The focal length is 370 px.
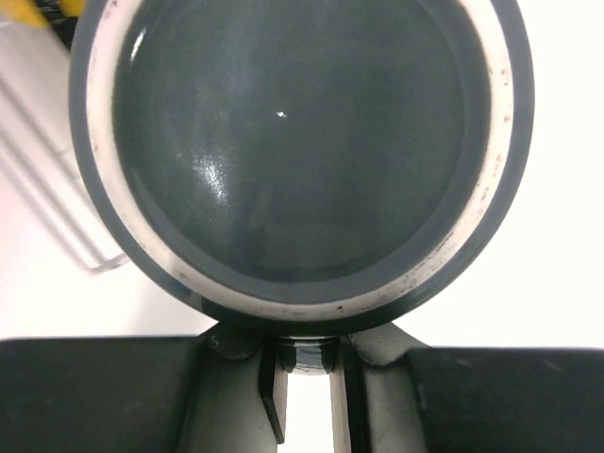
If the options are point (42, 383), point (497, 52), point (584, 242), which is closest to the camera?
point (42, 383)

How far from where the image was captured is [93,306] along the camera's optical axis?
11.90 inches

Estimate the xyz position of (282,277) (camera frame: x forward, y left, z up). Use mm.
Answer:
(80, 5, -11)

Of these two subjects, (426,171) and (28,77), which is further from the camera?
(28,77)

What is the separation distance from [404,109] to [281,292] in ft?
0.151

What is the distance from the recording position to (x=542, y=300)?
40.1 centimetres

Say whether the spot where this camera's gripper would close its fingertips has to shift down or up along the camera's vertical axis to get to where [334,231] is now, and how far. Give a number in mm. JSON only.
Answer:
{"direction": "up", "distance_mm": 18}

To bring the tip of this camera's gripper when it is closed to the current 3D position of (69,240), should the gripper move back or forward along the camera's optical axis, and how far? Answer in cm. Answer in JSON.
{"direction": "forward", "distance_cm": 14.5}

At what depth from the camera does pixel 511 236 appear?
38.6cm

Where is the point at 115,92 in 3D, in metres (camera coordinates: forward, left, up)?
(0.075, 0.039, 0.028)

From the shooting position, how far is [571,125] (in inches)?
15.43

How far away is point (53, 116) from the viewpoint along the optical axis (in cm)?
28.2

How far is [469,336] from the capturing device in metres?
0.383

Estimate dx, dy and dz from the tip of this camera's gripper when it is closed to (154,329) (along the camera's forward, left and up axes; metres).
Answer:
(0.164, 0.131, -0.069)

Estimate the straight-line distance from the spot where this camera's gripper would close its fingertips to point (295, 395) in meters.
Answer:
0.244

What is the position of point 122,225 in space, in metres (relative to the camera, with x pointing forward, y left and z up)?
(0.081, 0.041, 0.000)

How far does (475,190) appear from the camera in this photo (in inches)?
2.95

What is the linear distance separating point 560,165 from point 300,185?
1.383 feet

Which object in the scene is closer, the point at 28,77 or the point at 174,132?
the point at 174,132

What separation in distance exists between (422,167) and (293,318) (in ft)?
0.138

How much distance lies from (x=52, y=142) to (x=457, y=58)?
31.4 cm

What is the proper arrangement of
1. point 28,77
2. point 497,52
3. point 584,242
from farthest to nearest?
point 584,242
point 28,77
point 497,52

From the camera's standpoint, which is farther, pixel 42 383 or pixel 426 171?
pixel 426 171

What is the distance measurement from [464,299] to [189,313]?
10.71 inches

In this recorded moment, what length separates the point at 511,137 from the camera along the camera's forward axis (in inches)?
2.85

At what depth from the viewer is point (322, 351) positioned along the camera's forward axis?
9.3 cm
